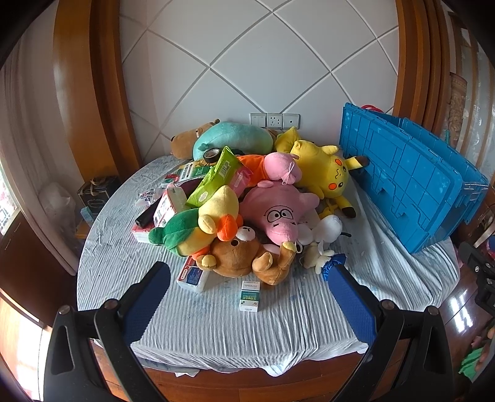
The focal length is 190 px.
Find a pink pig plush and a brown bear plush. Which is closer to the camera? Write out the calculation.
Pink pig plush: pixel (274, 205), depth: about 42.1 cm
Brown bear plush: pixel (234, 258), depth: about 35.9 cm
Comparison: 35.9 < 42.1
Closer: brown bear plush
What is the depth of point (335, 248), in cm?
46.9
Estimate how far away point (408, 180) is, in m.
0.369
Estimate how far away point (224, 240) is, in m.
0.341
